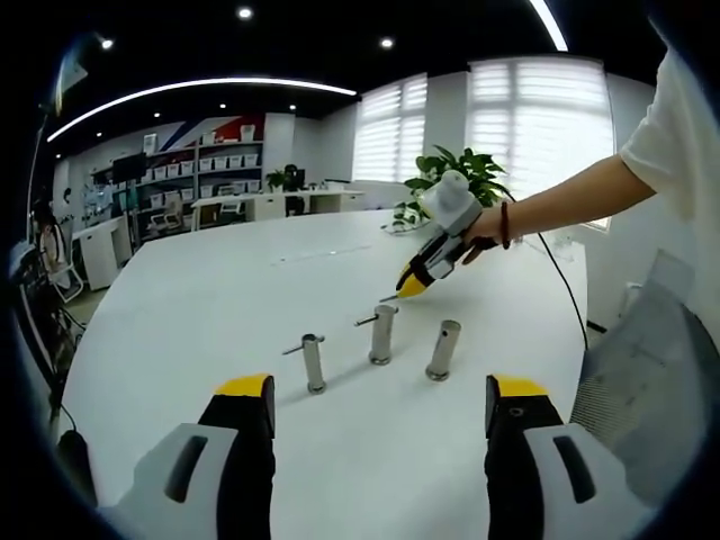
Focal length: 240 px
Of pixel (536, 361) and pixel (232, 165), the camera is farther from pixel (232, 165).
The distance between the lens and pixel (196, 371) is 0.2 metres.
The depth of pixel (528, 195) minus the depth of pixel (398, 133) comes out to -1.2 metres.
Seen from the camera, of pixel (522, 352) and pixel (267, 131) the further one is pixel (267, 131).
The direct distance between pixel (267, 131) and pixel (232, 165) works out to 1.1 metres.
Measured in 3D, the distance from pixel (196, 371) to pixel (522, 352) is 0.4 metres.
